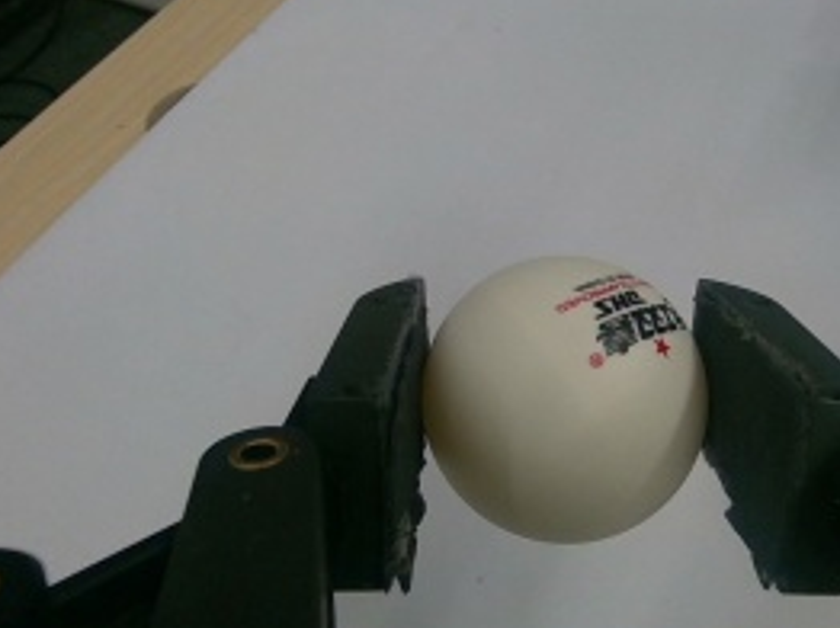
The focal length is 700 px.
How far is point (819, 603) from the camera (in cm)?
20.6
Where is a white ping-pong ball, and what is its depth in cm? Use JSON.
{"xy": [565, 395], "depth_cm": 7.2}
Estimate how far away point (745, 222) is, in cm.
28.3
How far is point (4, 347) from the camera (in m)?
0.279
